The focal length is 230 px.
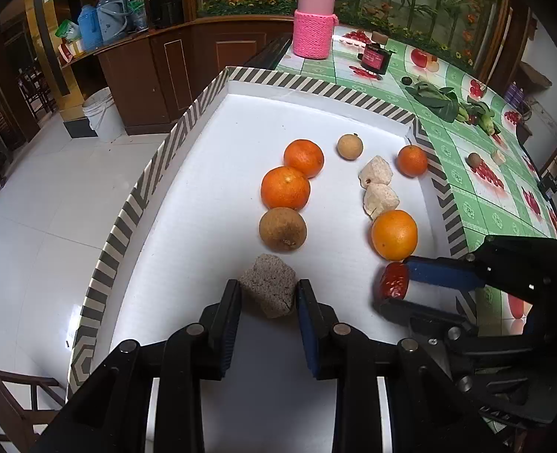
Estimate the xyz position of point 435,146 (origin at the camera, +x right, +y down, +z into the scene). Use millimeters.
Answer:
(216, -108, 245)

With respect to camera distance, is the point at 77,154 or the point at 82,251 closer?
the point at 82,251

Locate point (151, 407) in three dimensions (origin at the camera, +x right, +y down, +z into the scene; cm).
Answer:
(-7.4, 10.9, 8.7)

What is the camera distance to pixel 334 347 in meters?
0.073

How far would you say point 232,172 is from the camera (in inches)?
6.74

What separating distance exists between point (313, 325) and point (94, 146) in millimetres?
2011

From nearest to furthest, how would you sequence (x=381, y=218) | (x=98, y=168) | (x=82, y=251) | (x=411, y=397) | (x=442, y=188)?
(x=411, y=397) < (x=381, y=218) < (x=442, y=188) < (x=82, y=251) < (x=98, y=168)

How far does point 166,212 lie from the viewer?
5.71 inches

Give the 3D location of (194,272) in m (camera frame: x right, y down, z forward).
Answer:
(-0.051, 0.028, 0.129)

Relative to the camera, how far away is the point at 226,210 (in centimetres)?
15.4

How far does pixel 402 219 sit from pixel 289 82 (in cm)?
18.2

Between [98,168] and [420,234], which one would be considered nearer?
[420,234]

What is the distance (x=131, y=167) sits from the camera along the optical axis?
117.8 centimetres

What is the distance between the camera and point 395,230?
0.433 ft

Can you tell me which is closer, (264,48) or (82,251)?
(264,48)

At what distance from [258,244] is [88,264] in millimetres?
1192

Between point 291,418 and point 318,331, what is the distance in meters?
0.070

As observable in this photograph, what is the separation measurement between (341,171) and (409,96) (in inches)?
11.87

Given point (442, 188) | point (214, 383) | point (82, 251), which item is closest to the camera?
point (214, 383)

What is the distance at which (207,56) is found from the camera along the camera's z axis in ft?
3.353

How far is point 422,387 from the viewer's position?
0.147ft

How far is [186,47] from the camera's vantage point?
0.930m

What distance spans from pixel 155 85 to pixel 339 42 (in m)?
1.130
